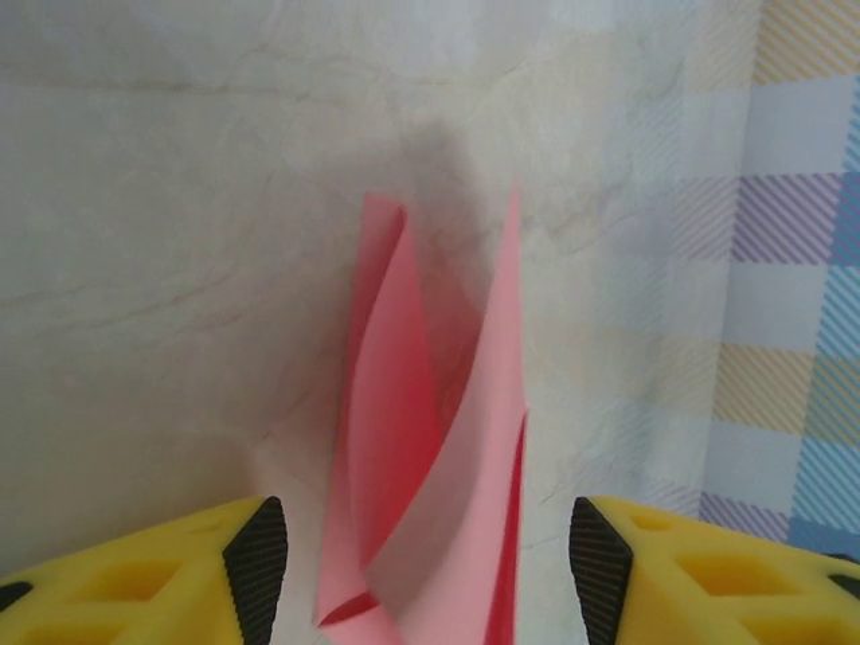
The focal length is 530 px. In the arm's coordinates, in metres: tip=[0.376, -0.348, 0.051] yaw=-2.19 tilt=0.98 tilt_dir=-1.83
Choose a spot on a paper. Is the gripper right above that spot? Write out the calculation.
Paper: pixel (413, 583)
Going straight down, the gripper lands at: (314, 482)
Offset right in the image ≈ 0.011 m
Offset up in the image ≈ -0.023 m
Image right, in the arm's axes = (cos(yaw), sin(yaw)) = (cos(-2.19), sin(-2.19)) = (-0.580, -0.814)
Image up, in the arm's axes = (-sin(yaw), cos(yaw)) = (0.814, -0.580)
Move = offset right * image right + offset up * image up = 0.011 * (-0.580, -0.814) + (-0.023) * (0.814, -0.580) = (-0.025, 0.004) m
Target = tip + move = (0.376, -0.348) + (-0.025, 0.004) = (0.351, -0.344) m
Length of the move = sqrt((-0.025)^2 + 0.004^2) = 0.025 m
Lined up (within 0.02 m)? 0.025 >= 0.02, so no
